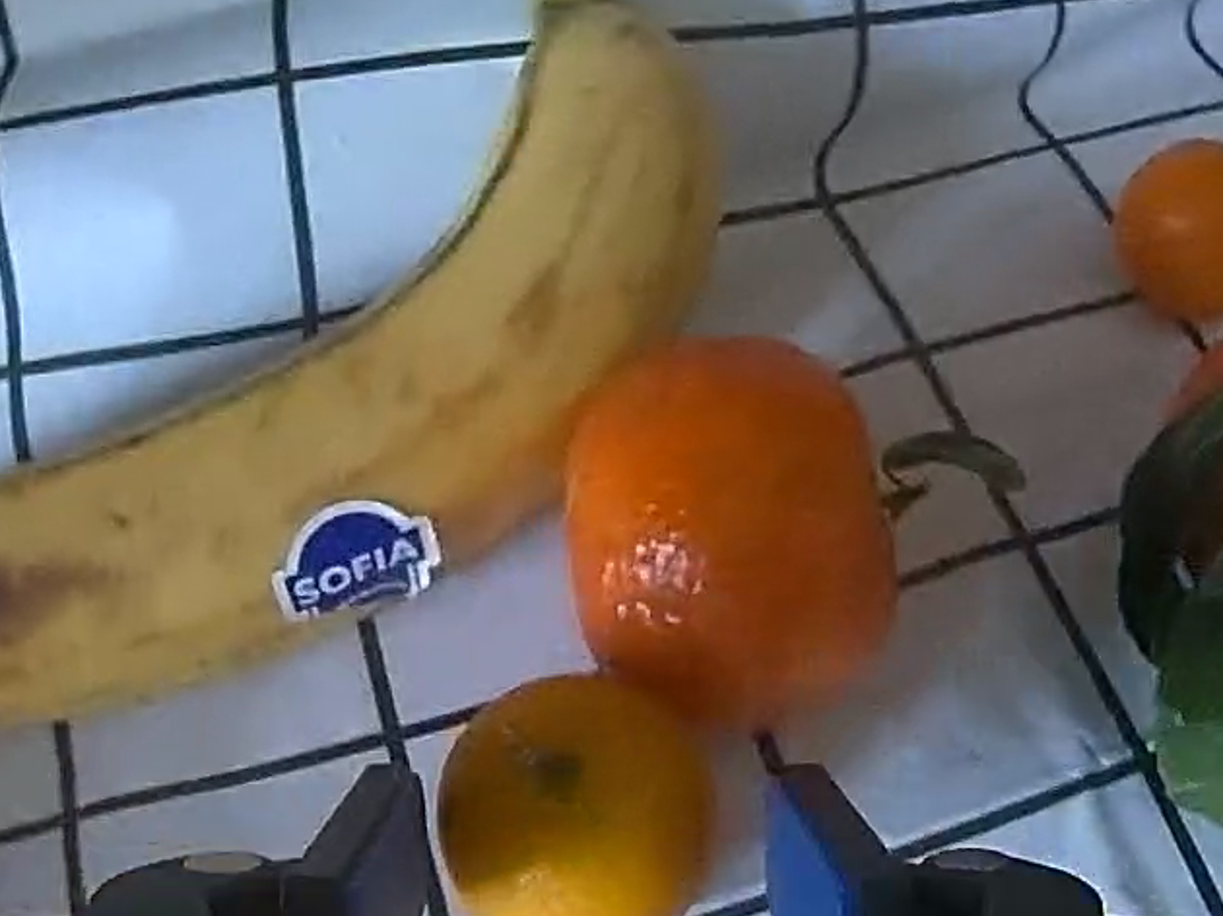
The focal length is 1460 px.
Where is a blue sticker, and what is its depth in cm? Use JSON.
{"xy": [358, 561], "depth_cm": 18.5}
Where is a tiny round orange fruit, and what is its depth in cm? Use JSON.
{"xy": [1200, 226], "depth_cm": 21.4}
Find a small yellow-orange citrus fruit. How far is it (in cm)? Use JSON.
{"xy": [579, 817], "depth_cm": 15.4}
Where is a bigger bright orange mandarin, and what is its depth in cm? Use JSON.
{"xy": [730, 526], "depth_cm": 16.3}
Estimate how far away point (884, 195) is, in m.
0.250
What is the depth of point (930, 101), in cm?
24.6
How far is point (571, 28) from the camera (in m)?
0.205
